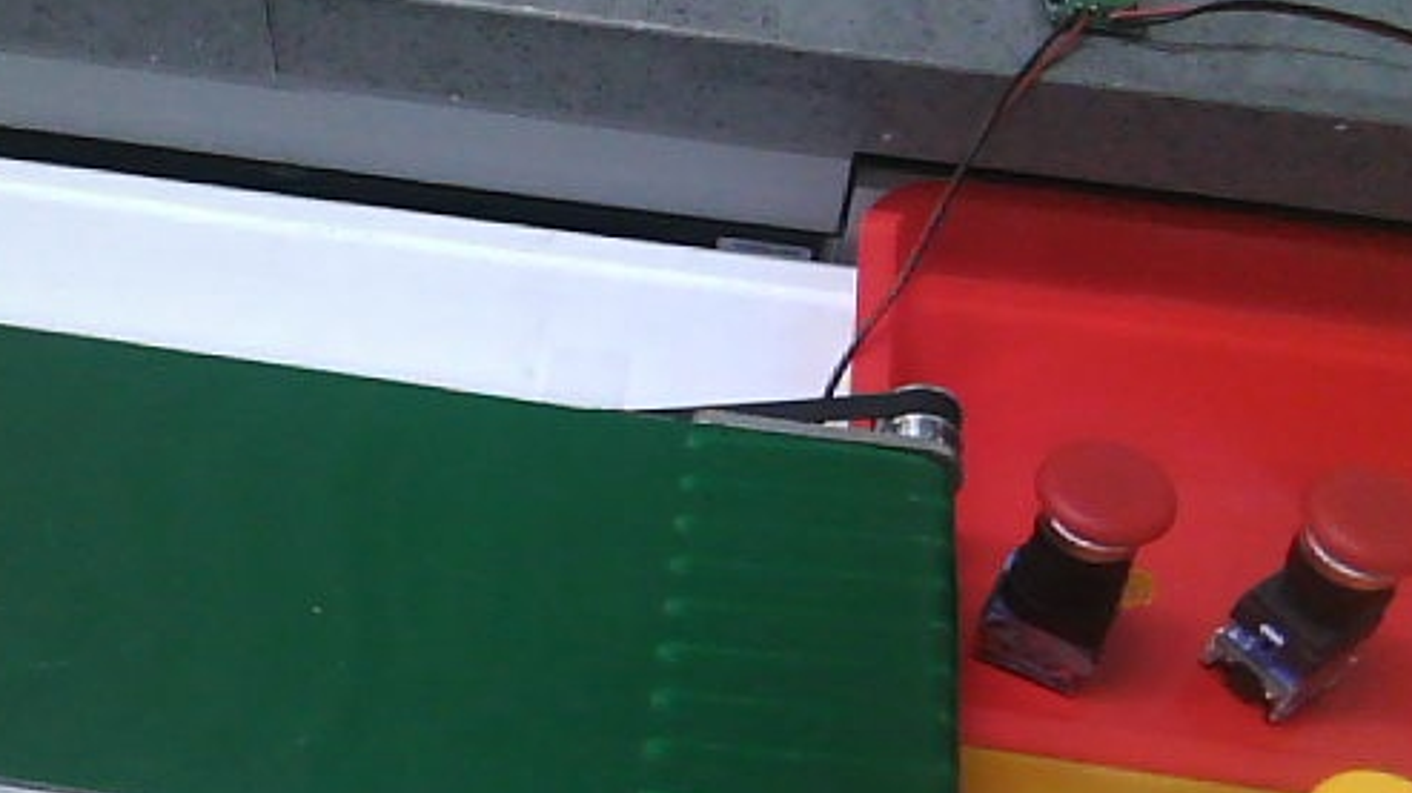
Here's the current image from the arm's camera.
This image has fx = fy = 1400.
The real width of the red button @ (1106, 493) is roughly 3.8 centimetres.
Measured in 3D, the distance from the red button @ (1106, 493) to the red tray @ (1267, 350) is 20.0 centimetres.
In the comparison between the red tray @ (1267, 350) and the red button @ (1106, 493), the closer to the camera is the red button.
